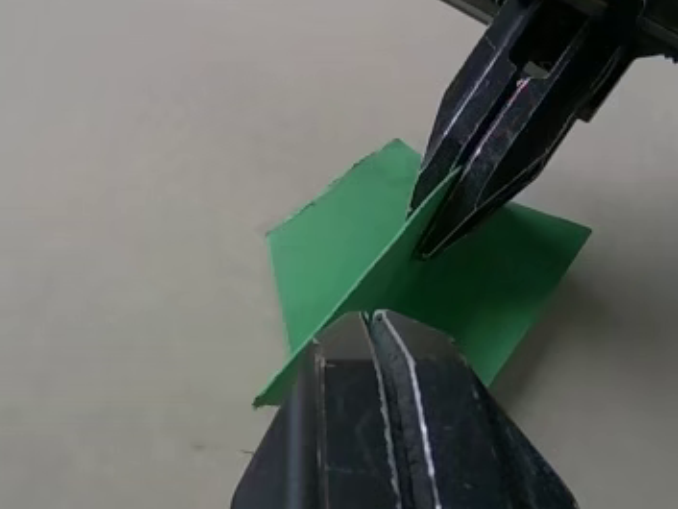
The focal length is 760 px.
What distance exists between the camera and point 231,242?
205mm

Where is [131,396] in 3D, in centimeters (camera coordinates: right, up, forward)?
(-4.6, -3.2, 16.7)

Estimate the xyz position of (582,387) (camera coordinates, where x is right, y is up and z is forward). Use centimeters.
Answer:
(6.6, -3.6, 20.6)

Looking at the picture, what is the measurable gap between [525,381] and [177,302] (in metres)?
0.093

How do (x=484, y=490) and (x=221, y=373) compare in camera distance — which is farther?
(x=221, y=373)

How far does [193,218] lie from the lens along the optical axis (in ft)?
0.681

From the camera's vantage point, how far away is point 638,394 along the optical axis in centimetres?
21.0

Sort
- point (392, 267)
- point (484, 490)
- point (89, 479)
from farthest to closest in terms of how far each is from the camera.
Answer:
point (392, 267) → point (89, 479) → point (484, 490)

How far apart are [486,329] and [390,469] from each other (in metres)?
0.146

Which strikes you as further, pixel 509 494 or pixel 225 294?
pixel 225 294

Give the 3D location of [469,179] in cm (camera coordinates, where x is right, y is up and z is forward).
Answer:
(3.2, 1.8, 19.1)

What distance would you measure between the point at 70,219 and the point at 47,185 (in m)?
0.014

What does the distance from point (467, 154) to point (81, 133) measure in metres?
0.110

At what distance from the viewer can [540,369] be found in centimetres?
20.6

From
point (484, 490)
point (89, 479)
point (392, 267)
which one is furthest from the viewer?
point (392, 267)

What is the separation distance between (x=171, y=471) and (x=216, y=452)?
0.011 meters

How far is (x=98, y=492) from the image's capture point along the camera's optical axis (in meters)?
0.150

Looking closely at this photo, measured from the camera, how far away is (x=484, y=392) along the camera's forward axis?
0.074 meters

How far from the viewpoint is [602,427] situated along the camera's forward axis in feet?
0.651

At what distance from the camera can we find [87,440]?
0.513 ft

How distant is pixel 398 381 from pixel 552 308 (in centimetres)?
15.9

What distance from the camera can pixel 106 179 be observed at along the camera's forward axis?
20.9cm
